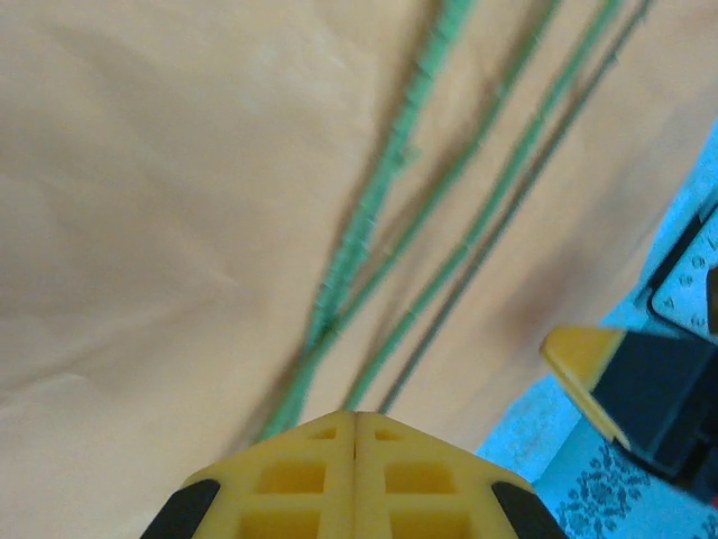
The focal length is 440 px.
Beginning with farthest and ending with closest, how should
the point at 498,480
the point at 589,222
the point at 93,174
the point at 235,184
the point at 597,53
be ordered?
the point at 589,222
the point at 597,53
the point at 235,184
the point at 93,174
the point at 498,480

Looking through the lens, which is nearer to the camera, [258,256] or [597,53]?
[258,256]

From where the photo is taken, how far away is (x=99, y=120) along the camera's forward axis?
9.1cm

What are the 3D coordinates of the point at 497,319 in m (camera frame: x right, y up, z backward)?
(0.088, -0.028, -0.265)

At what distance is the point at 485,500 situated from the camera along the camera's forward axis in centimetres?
6.0

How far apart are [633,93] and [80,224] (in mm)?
267

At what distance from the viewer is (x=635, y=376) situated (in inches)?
8.00

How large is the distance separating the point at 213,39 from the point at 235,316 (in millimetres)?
77

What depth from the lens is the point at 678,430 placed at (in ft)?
0.637

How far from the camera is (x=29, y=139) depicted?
0.279 feet

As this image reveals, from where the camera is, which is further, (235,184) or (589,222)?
(589,222)

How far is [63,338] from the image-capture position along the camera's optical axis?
108 mm

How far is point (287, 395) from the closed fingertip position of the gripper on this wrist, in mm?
84

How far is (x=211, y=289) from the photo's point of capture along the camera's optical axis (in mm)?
128

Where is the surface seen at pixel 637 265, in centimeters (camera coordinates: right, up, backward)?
(26.8, 0.7, -40.9)

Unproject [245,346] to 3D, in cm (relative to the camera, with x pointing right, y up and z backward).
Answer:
(-3.6, -2.4, -14.7)

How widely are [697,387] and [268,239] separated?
199 mm

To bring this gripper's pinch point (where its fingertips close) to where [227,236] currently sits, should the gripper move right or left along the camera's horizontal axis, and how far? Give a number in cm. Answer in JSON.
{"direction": "left", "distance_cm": 3.5}

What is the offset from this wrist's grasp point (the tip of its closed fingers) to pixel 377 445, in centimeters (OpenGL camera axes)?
(0.4, 0.5, 1.8)

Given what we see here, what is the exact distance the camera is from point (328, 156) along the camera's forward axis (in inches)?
5.16

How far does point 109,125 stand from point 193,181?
2.3 cm

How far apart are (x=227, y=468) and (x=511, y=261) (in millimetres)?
203

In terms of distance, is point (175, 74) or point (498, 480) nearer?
point (498, 480)

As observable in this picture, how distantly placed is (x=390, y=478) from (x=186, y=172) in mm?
82

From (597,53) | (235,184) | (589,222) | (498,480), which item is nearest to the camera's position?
(498,480)

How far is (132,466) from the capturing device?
0.466 feet

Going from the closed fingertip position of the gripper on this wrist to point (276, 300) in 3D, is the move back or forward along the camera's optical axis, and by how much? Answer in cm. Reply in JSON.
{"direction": "forward", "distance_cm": 5.2}
